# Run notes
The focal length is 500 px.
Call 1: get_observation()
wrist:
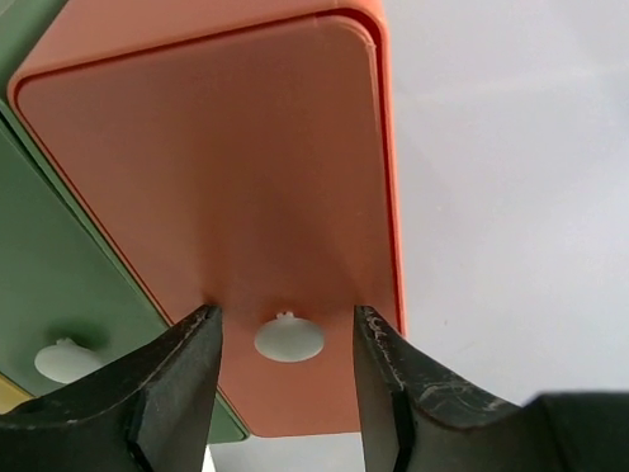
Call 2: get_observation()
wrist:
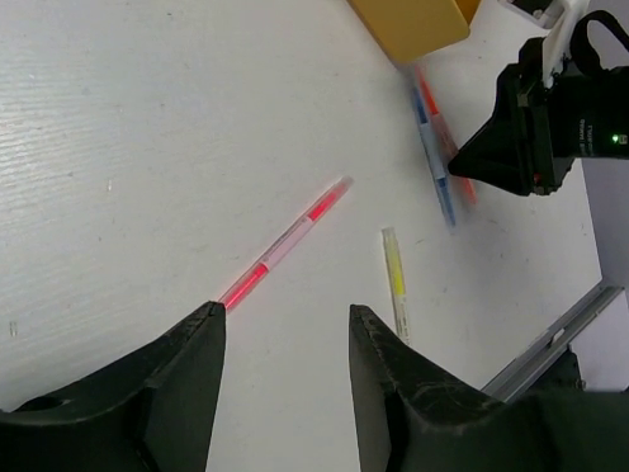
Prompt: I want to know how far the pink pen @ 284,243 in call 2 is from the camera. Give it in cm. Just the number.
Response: 32.5

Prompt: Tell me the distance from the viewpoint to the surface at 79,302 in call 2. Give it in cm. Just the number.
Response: 24.1

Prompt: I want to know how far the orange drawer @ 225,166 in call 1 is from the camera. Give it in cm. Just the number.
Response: 10.5

